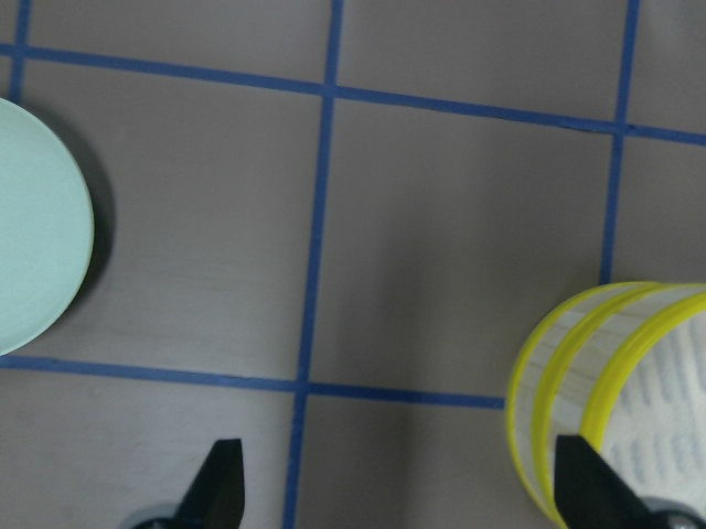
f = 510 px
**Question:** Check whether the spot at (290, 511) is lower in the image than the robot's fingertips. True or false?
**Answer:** true

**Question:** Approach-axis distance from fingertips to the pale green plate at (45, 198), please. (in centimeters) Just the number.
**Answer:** 24

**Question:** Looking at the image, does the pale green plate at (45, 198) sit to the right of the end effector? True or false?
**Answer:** false

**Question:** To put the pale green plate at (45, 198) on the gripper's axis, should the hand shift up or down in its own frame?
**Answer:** up

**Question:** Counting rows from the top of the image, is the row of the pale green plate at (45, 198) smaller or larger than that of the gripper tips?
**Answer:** smaller

